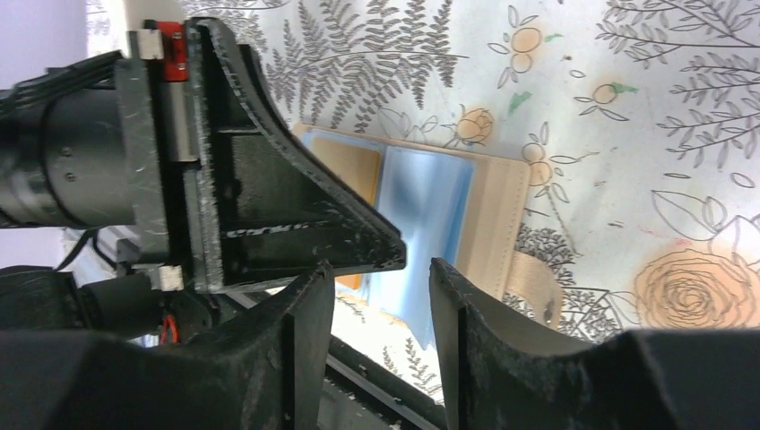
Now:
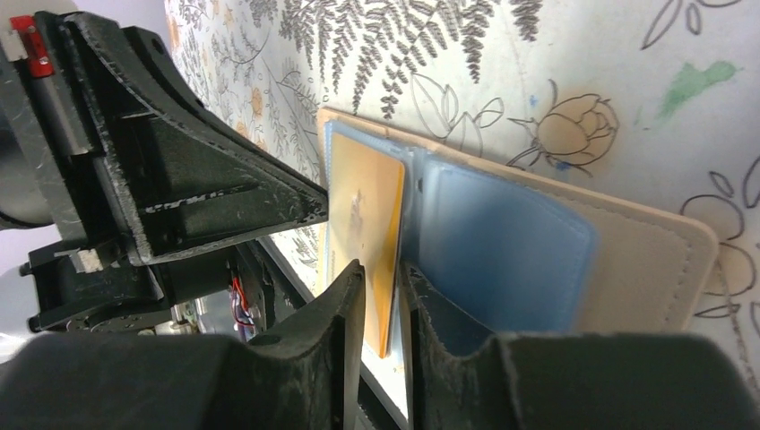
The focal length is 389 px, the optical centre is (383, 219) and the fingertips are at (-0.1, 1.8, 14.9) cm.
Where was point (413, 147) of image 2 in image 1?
[384, 144]
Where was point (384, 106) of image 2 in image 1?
[357, 129]
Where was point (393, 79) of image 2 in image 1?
[364, 112]
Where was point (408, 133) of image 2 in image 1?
[377, 139]
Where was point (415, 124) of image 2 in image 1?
[381, 136]
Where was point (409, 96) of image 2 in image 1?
[376, 121]
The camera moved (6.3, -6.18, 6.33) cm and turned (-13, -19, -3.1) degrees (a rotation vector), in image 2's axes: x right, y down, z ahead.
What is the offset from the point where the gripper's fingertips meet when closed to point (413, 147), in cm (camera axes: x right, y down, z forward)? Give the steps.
Match in image 1: (384, 144)
Lens distortion: small
Without the rotation = (384, 144) rotated by (13, 19, 3.1) degrees = (531, 42)
Parallax in x = 531 - 413 = 118 px
Pixels from centre = 531 - 383 = 148 px
Depth = (focal length · move right - pixels from centre · move ahead) / parallax = (389 · 6.3 - 148 · 6.33) / 118 = (2450.7 - 936.84) / 118 = 1513.86 / 118 = 12.8 cm
Right of the camera = (x - centre x) · depth / focal length = (413 - 383) · 12.8 / 389 = 1.0 cm
Down from the camera = (y - centre y) · depth / focal length = (147 - 219) · 12.8 / 389 = -2.4 cm
From the fingertips = (right, down, depth) - fingertips = (1.0, -2.4, 12.8) - (-0.1, 1.8, 14.9) = (1.1, -4.2, -2.1) cm
Between the fingers? no
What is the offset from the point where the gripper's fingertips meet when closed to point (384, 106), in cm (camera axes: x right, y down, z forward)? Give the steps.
Match in image 1: (357, 129)
Lens distortion: small
Without the rotation = (357, 129) rotated by (13, 19, 3.1) degrees = (501, 25)
Parallax in x = 501 - 384 = 117 px
Pixels from centre = 501 - 383 = 118 px
Depth = (focal length · move right - pixels from centre · move ahead) / parallax = (389 · 6.3 - 118 · 6.33) / 117 = (2450.7 - 746.94) / 117 = 1703.76 / 117 = 14.6 cm
Right of the camera = (x - centre x) · depth / focal length = (384 - 383) · 14.6 / 389 = 0.0 cm
Down from the camera = (y - centre y) · depth / focal length = (106 - 219) · 14.6 / 389 = -4.2 cm
From the fingertips = (right, down, depth) - fingertips = (0.0, -4.2, 14.6) - (-0.1, 1.8, 14.9) = (0.1, -6.0, -0.3) cm
Between the fingers? no
